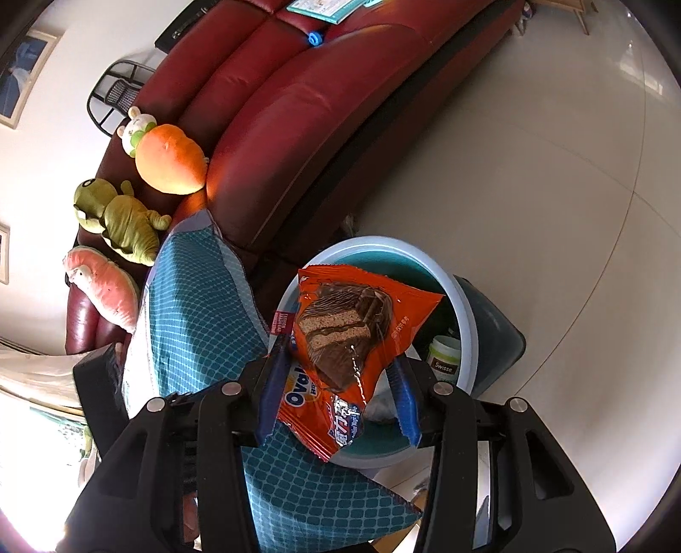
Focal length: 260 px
<question>In terms of depth, which comes first from the camera: pixel (539,132) or pixel (237,358)?</question>
<answer>pixel (237,358)</answer>
<question>How far is the red leather sofa at pixel (298,106) from me, looking through this camera?</question>
<answer>500mm</answer>
<question>Where in the image can you see a white jar?</question>
<answer>(445,355)</answer>
<question>How far back from the lens is pixel (367,299)?</question>
<answer>112mm</answer>
<question>Identify whichever of the orange plush toy at pixel (170,160) and pixel (347,292) lies farther from the camera.</question>
<answer>the orange plush toy at pixel (170,160)</answer>
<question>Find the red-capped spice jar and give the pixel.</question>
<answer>no red-capped spice jar in this image</answer>
